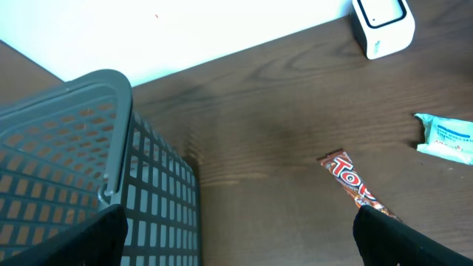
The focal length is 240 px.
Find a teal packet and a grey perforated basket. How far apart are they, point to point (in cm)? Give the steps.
Teal packet: pixel (448, 132), depth ≈ 38.1 cm
Grey perforated basket: pixel (87, 159), depth ≈ 47.2 cm
Difference in the image plane ≈ 63.9 cm
Depth difference = 47.2 - 38.1 = 9.1 cm
Total distance = √(difference in the image plane² + depth difference²) = √(63.9² + 9.1²) = 64.5 cm
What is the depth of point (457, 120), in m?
0.389
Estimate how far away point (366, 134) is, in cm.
45.2
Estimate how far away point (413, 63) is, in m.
0.483
